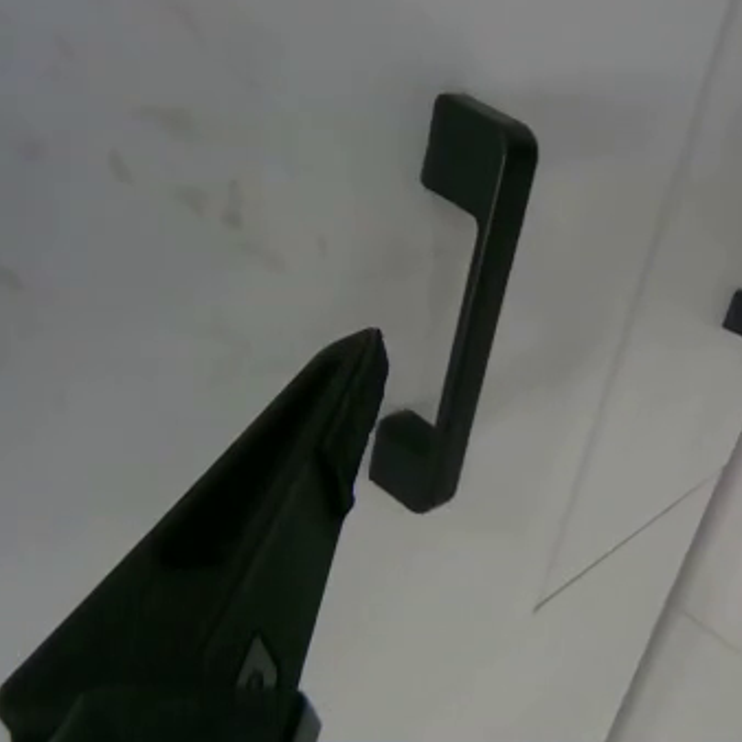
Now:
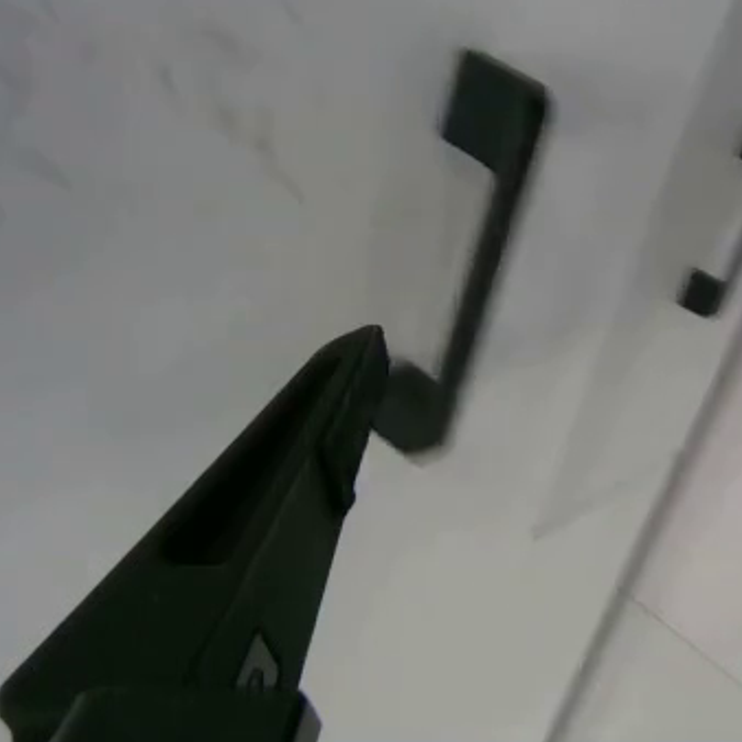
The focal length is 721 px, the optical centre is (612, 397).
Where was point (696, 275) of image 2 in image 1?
[738, 295]
